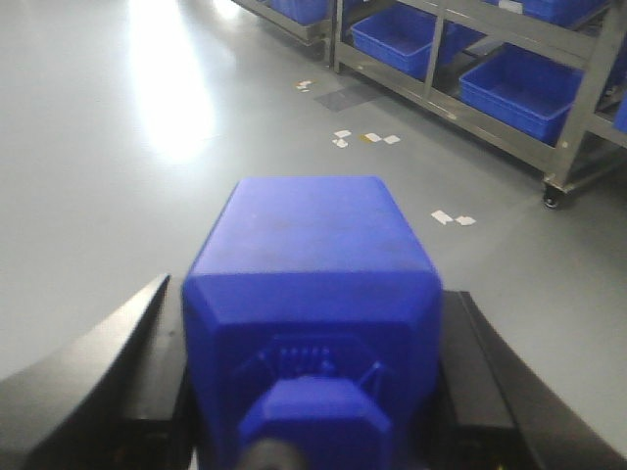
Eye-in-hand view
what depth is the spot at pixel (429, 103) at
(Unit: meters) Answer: In camera coordinates, the spot at pixel (429, 103) has a depth of 2.084 m.
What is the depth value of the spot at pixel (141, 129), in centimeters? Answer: In this image, the depth of the spot at pixel (141, 129) is roughly 210.3 cm.
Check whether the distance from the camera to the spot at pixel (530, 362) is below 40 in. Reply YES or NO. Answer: NO
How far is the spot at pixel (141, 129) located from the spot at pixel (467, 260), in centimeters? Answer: Measured point to point, the spot at pixel (141, 129) and the spot at pixel (467, 260) are 144.2 cm apart.
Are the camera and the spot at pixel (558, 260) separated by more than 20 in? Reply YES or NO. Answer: YES
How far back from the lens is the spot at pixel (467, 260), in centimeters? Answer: From the lens, the spot at pixel (467, 260) is about 153.1 cm away.
